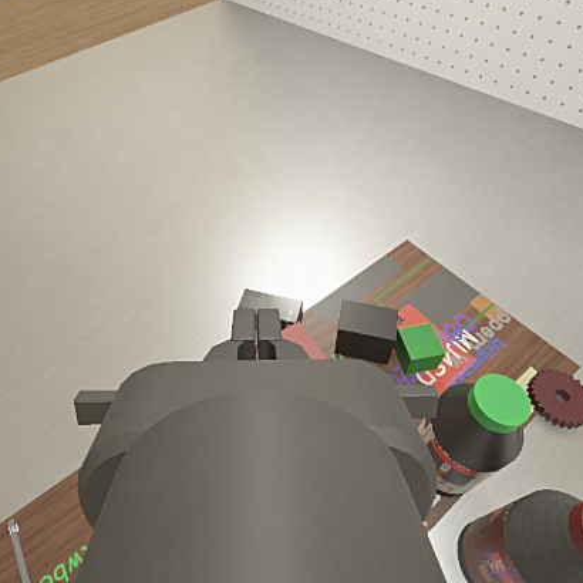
Could you work out the full three-part move from my fingertips to the bottle located at (475, 431)?
A) left by 13.2 cm; down by 8.9 cm; forward by 3.6 cm
B) right by 13.2 cm; up by 8.9 cm; forward by 3.6 cm
C) right by 13.2 cm; down by 8.9 cm; forward by 3.6 cm
D) left by 13.2 cm; up by 8.9 cm; forward by 3.6 cm
C

Which way and how far, horizontally and vertically, to line the fingers up with the bottle located at (559, 542)?
A) left by 14.6 cm; down by 10.2 cm
B) right by 14.6 cm; up by 10.2 cm
C) right by 14.6 cm; down by 10.2 cm
D) left by 14.6 cm; up by 10.2 cm
C

Check the distance from my fingertips to the block located at (418, 349).
A) 106.6 cm
B) 223.4 cm
C) 50.9 cm
D) 24.3 cm
D

Report the distance the box located at (266, 300) lies ahead of the fingertips along the gripper's heading.
A) 21.3 cm
B) 32.8 cm
A

Which side of the fingers is the gear on, and how far over?
A) right by 25.5 cm
B) left by 25.5 cm
A

How much should the hand move up or down, in its own frame, to line up with the gear?
A) down by 14.7 cm
B) up by 14.7 cm
A

